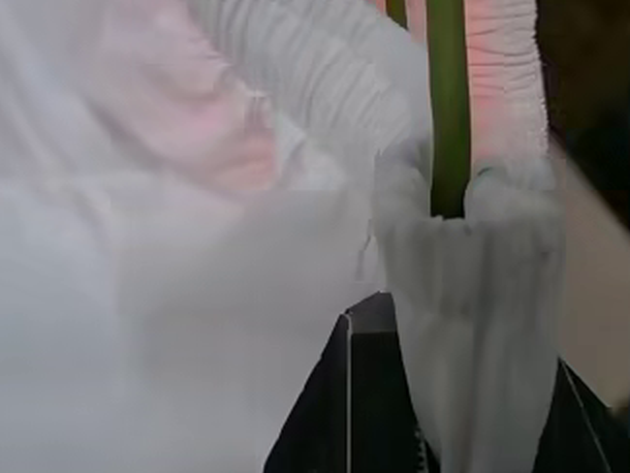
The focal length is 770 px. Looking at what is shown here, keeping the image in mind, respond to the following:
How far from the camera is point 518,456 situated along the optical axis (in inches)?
2.39

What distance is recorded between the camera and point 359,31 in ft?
0.31

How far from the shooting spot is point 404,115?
3.34 inches

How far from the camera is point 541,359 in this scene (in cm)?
6.3

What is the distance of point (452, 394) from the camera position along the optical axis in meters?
0.06

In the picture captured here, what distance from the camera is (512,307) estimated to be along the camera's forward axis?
0.06 m

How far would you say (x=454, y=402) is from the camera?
0.204 ft

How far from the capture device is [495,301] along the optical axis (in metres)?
0.06

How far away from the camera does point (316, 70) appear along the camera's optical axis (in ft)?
0.32

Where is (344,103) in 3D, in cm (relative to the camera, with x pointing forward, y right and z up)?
(9.5, 0.4, 1.6)
